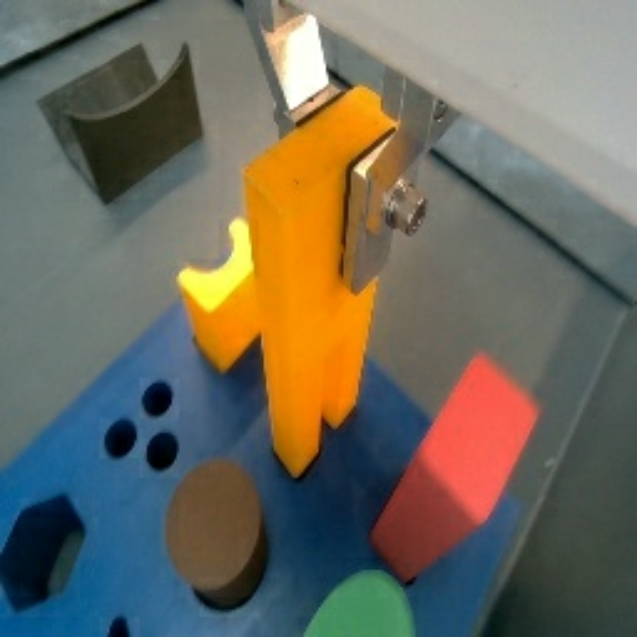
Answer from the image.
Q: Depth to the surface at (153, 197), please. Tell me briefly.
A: About 38.4 centimeters.
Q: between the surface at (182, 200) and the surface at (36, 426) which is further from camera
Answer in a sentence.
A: It's the surface at (182, 200).
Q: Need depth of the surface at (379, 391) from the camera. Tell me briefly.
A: Maybe 24.8 centimeters.
